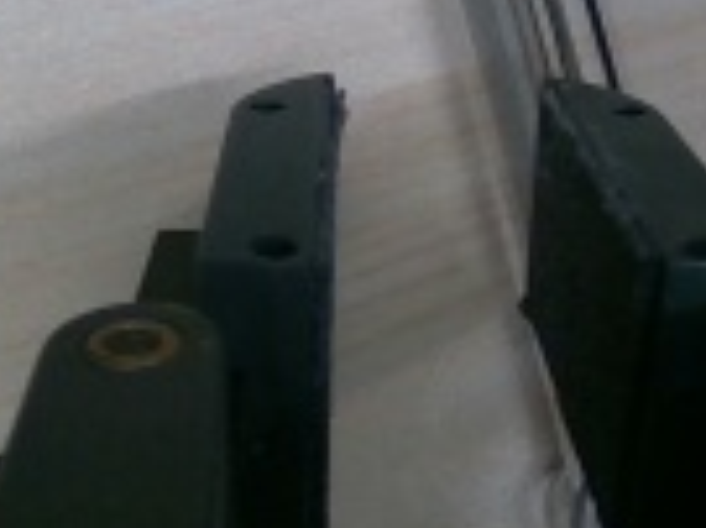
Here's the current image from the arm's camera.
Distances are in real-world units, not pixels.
Kindly provide the distance between point (206, 148) and point (379, 394). 0.028 m
What depth does the camera see point (279, 436) at? 0.081 m
Camera-to-point (394, 117) range? 0.103 m
How much distance separates the camera from point (253, 117)? 0.092 m
Is the separation between point (54, 154) and the camera under 0.2 m? (yes/no) yes
